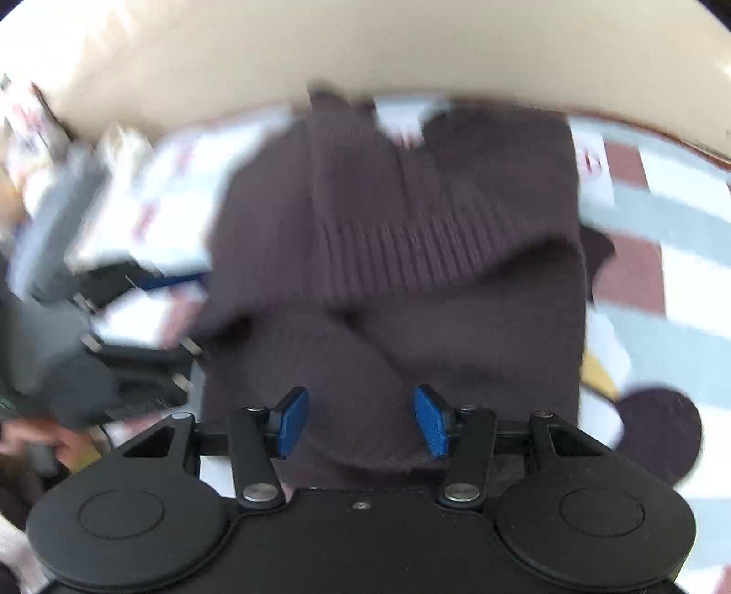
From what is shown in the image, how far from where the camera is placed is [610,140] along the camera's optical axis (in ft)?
0.773

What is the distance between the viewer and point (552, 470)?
5.6cm

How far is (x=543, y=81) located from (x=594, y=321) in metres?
0.279

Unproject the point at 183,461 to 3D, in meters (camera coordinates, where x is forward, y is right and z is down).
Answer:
(0.063, -0.038, 0.032)

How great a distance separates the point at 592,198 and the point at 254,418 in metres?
0.299

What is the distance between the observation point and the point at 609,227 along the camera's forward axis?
210mm

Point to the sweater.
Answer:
(410, 237)

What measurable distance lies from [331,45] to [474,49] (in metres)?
0.172

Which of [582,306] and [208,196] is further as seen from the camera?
[208,196]

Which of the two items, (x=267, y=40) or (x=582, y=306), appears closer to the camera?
(x=582, y=306)

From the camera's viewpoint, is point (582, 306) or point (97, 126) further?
point (97, 126)

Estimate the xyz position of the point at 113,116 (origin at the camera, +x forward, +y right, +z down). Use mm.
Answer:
(502, -536, -444)

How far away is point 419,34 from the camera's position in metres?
0.271

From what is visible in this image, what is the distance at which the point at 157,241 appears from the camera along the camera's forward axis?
1.322 feet

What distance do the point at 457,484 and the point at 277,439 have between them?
5.5 centimetres

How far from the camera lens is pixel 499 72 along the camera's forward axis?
0.919 feet

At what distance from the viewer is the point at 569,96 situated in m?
0.264

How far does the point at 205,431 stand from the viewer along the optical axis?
85 millimetres
